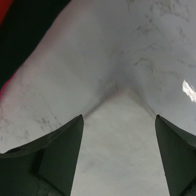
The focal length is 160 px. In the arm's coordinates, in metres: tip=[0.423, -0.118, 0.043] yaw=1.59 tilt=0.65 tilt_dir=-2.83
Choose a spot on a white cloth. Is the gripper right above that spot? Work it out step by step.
White cloth: at (118, 147)
Spot straight below the gripper: (124, 110)
Gap right in the picture ≈ -0.009 m
Gap up in the picture ≈ -0.049 m
Picture right, in the arm's axes = (cos(yaw), sin(yaw)) = (cos(1.59), sin(1.59)) = (-0.019, 1.000)
Picture up, in the arm's axes = (-sin(yaw), cos(yaw)) = (-1.000, -0.019)
Move = gap right * picture right + gap up * picture up = -0.009 * (-0.019, 1.000) + (-0.049) * (-1.000, -0.019) = (0.049, -0.008) m
Target = tip + move = (0.423, -0.118) + (0.049, -0.008) = (0.472, -0.126) m
Length of the move = sqrt(0.049^2 + (-0.008)^2) = 0.050 m
Lined up (within 0.02 m)? 0.050 >= 0.02, so no
